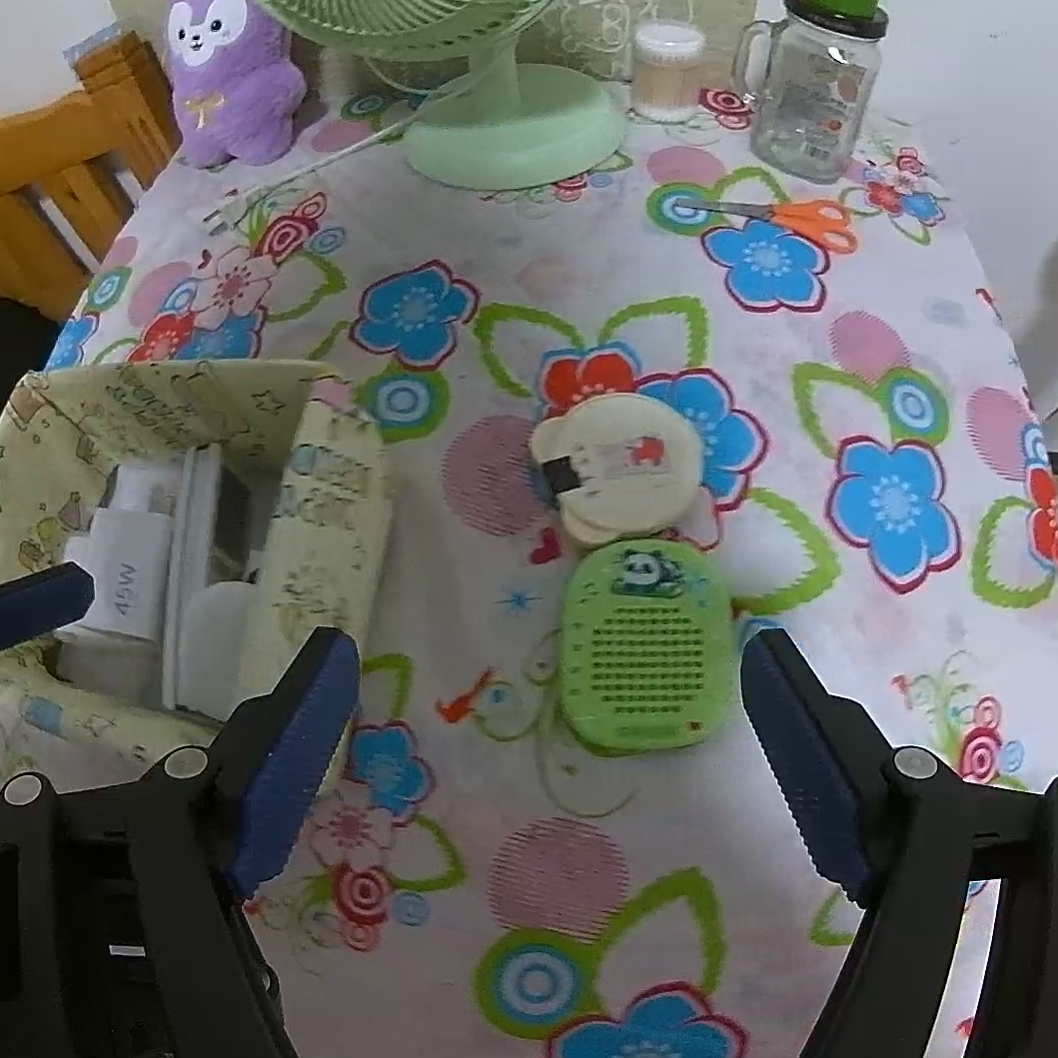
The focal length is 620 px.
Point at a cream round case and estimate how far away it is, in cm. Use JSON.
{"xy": [619, 474], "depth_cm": 28.6}
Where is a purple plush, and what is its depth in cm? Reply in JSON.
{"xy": [230, 64], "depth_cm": 36.1}
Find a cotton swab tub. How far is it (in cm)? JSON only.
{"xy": [666, 69], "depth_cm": 38.4}
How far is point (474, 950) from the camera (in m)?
0.20
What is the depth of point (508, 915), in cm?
20.9
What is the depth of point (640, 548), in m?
0.27
